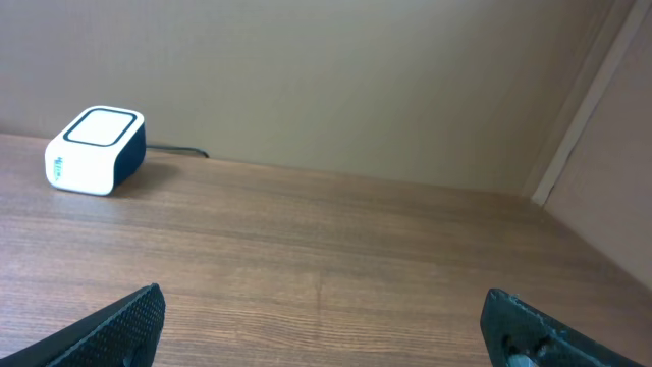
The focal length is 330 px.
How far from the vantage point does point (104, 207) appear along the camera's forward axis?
0.428 meters

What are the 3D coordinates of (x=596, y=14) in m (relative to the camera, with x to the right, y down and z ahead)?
(0.474, -0.290, 0.568)

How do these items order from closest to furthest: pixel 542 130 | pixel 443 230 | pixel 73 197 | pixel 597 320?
1. pixel 597 320
2. pixel 73 197
3. pixel 443 230
4. pixel 542 130

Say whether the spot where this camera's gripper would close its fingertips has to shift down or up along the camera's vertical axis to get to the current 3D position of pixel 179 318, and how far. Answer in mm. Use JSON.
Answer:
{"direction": "down", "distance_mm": 89}

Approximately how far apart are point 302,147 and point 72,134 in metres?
0.354

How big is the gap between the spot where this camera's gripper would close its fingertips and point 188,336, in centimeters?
24.2

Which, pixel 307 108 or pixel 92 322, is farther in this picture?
pixel 307 108

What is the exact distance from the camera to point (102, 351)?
6.9 centimetres

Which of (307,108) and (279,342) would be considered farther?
(307,108)

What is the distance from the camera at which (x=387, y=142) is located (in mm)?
639

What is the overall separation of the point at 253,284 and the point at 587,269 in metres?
0.500

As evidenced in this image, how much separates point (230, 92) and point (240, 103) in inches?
0.99

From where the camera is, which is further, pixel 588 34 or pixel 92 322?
pixel 588 34

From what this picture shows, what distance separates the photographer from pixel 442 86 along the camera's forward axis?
599 millimetres

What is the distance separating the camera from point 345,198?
1.864 ft

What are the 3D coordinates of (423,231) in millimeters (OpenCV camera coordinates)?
(155, 77, 510)

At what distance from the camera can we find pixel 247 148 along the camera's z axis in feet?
2.044

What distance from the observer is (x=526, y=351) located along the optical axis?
2.97 inches

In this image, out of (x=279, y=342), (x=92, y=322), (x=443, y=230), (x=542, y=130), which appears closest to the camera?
(x=92, y=322)

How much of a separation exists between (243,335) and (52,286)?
0.186 meters

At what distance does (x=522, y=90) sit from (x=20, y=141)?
89.1cm

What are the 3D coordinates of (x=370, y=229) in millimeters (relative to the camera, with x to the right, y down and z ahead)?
(70, 70, 489)

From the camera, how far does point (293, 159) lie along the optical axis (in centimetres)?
63.9

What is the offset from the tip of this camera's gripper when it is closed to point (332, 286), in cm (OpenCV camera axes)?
(1.1, 8.2, 27.4)

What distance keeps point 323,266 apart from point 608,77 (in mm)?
631

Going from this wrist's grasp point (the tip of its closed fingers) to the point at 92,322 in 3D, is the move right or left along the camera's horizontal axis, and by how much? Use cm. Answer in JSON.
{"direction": "left", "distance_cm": 4.9}

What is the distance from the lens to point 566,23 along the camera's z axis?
0.569 m
